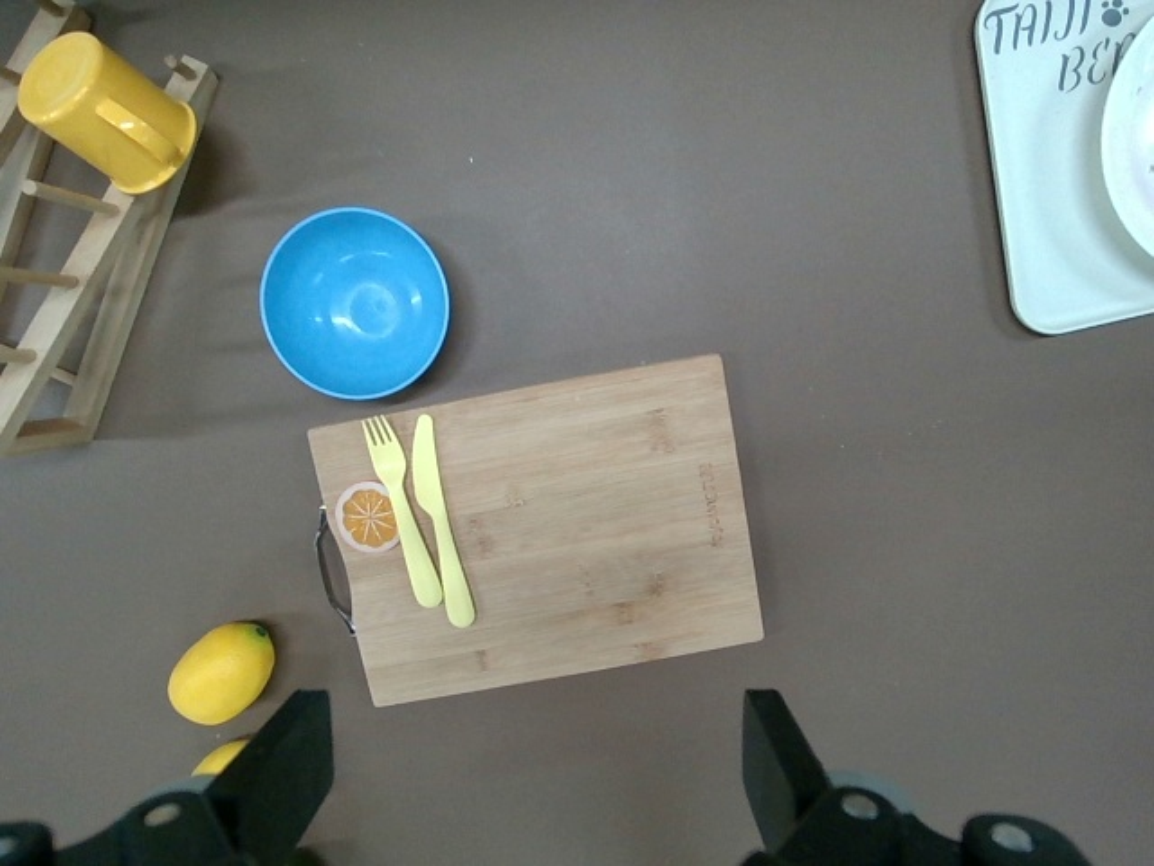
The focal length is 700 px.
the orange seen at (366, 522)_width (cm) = 4.6
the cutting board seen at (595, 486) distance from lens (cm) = 55.3
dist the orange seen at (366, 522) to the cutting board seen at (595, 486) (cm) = 18.4
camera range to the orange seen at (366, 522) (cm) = 55.4
